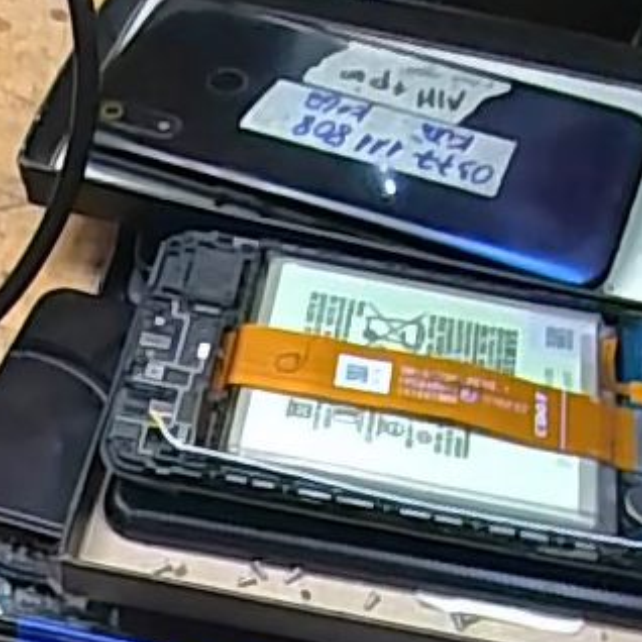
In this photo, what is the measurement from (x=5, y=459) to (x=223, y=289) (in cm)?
6.5

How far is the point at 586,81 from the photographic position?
35.3 centimetres

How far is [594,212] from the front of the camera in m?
0.304

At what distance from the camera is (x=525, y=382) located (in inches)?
10.28

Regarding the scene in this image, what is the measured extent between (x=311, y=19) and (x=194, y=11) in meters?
0.036

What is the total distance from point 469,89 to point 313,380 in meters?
0.121

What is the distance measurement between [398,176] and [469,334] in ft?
0.202

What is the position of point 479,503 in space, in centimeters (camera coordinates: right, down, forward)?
(3.4, 3.9, 24.2)

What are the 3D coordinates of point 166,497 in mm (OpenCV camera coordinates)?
(-34, 39, 246)

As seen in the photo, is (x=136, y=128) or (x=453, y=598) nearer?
(x=453, y=598)

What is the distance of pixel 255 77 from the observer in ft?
1.107

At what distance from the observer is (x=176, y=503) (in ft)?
0.808

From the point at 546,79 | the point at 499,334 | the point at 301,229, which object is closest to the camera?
the point at 499,334

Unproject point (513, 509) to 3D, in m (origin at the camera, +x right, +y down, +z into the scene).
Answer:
(0.041, 0.040, 0.242)

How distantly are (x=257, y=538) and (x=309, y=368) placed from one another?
40mm

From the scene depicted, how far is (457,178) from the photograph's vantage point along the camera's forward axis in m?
0.314

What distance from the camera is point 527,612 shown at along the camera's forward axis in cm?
24.7

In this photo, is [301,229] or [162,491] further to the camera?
[301,229]

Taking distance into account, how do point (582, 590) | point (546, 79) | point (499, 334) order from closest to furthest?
point (582, 590) < point (499, 334) < point (546, 79)

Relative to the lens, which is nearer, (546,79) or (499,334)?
(499,334)

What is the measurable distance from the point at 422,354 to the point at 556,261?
0.052 metres

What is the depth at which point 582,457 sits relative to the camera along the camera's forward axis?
251 millimetres

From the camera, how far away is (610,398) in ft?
0.870
